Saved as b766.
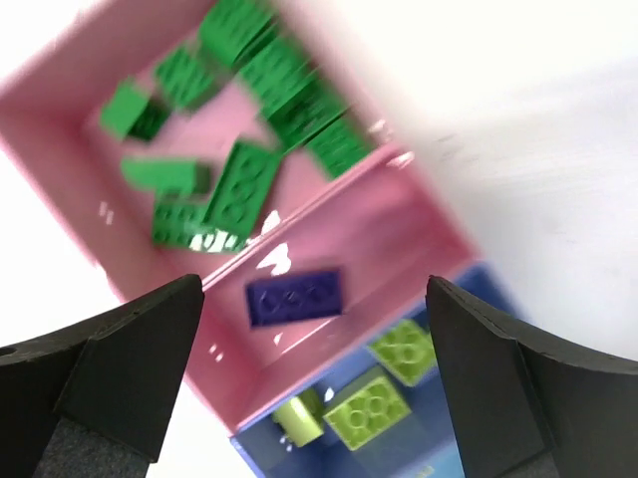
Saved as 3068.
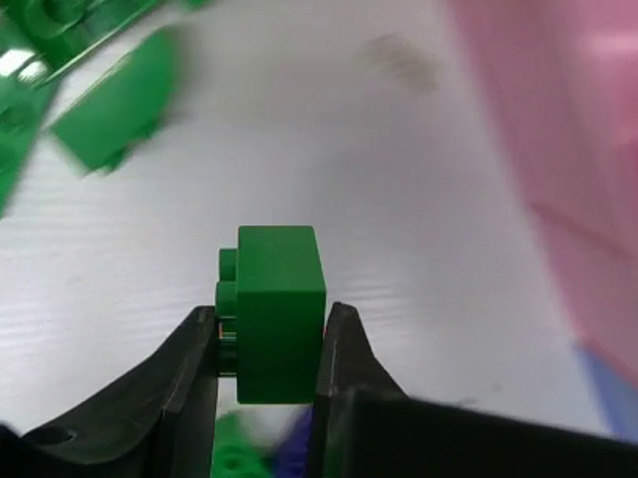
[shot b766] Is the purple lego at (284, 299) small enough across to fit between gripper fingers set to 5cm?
Yes
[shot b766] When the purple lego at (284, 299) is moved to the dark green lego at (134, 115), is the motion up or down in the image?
Up
